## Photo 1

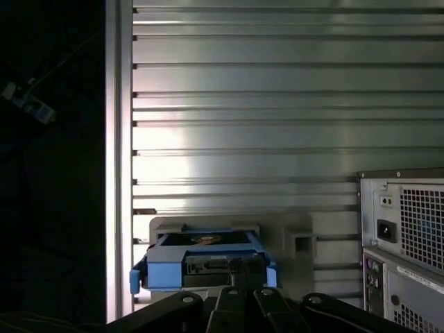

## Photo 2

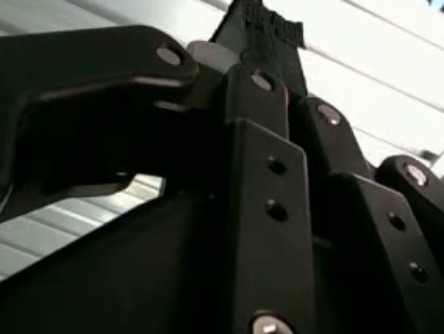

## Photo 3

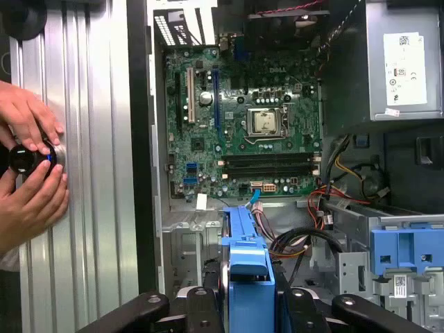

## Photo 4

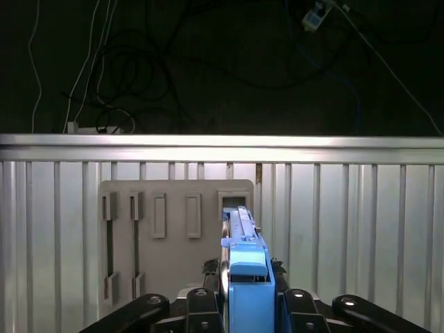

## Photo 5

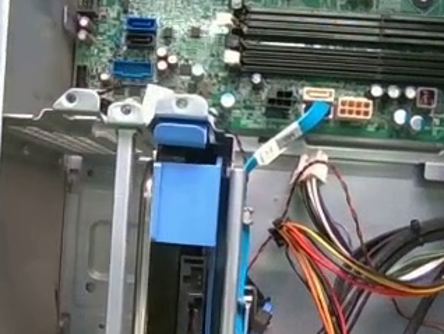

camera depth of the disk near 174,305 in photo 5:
18 centimetres
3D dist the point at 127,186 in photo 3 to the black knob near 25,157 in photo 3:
16 centimetres
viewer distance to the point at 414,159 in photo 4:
37 centimetres
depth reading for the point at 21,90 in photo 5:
26 centimetres
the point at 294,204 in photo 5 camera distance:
33 centimetres
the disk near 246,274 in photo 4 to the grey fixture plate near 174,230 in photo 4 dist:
25 centimetres
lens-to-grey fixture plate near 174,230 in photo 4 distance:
37 centimetres
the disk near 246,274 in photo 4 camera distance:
13 centimetres
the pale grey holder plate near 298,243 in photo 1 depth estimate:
35 centimetres
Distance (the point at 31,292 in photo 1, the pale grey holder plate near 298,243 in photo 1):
130 centimetres
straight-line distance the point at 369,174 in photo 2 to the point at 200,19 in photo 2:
29 centimetres
